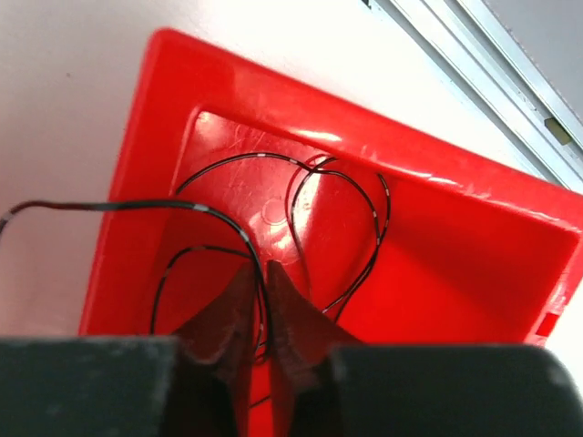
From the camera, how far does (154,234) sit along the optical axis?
7.1cm

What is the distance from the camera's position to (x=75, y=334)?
0.14 m

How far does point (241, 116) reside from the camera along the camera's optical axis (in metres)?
0.07

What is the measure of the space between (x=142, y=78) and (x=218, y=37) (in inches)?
3.42

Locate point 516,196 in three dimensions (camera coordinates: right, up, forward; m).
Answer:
(0.052, 0.005, 0.094)

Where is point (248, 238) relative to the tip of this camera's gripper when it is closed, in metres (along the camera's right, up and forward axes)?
(-0.006, 0.011, 0.010)

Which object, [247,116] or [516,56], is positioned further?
[516,56]

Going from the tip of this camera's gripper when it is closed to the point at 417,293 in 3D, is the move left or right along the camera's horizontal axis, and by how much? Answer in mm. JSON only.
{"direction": "right", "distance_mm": 61}

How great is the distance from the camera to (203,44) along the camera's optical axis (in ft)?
0.20

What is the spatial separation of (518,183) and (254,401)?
148 millimetres

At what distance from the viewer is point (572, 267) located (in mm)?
108

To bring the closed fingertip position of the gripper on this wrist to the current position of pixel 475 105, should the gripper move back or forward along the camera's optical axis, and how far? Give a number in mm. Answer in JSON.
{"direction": "forward", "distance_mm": 42}

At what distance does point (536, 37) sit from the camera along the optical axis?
196mm

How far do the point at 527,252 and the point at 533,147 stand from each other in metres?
0.12

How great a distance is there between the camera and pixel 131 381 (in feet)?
0.10

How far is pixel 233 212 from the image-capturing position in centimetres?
15.5

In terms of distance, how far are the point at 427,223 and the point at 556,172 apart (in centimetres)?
12.4

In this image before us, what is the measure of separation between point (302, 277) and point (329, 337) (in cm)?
9.6

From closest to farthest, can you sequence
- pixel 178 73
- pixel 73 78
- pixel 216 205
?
pixel 178 73
pixel 73 78
pixel 216 205

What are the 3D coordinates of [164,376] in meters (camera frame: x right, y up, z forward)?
(-0.010, -0.013, 0.031)

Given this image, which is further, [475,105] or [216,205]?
[475,105]

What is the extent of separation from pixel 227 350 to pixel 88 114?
0.10 meters

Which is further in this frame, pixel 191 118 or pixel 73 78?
pixel 73 78

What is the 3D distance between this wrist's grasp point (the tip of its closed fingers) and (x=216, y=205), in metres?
0.03

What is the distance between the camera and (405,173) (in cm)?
8.1

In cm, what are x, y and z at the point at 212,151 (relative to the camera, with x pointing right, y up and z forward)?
(-3.0, 2.5, 14.6)

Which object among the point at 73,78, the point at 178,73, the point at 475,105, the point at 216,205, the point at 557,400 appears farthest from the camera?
the point at 475,105
